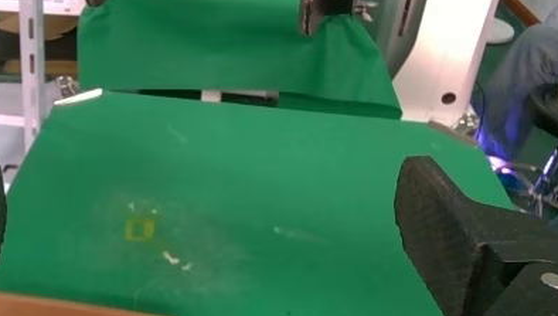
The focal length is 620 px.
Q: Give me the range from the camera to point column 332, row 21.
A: 142 cm
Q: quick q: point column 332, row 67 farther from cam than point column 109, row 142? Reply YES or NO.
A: YES
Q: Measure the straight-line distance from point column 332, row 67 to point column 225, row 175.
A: 73 cm
